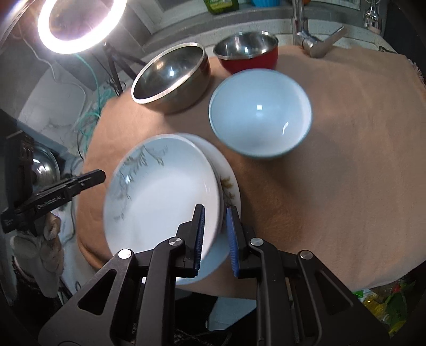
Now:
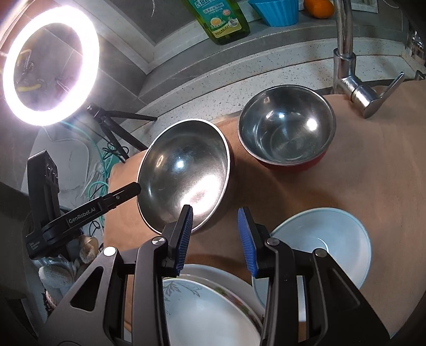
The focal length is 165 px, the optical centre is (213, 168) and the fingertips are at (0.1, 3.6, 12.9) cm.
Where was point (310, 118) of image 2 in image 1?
[264, 49]
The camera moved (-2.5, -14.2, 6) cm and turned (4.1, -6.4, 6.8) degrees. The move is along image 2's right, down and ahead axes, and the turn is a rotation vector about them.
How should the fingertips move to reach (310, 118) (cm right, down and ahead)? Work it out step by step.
Same point in image 1: (264, 49)
Lens distortion: too large to triangulate
Depth by eye ≈ 16.4 cm
Right of the camera ≈ 11.4 cm
Down from the camera ≈ -5.9 cm
Offset = (right, down, depth) − fingertips = (11.4, -5.9, 16.4) − (0.1, 3.6, 12.9) = (11.3, -9.5, 3.5) cm
Between the fingers? no
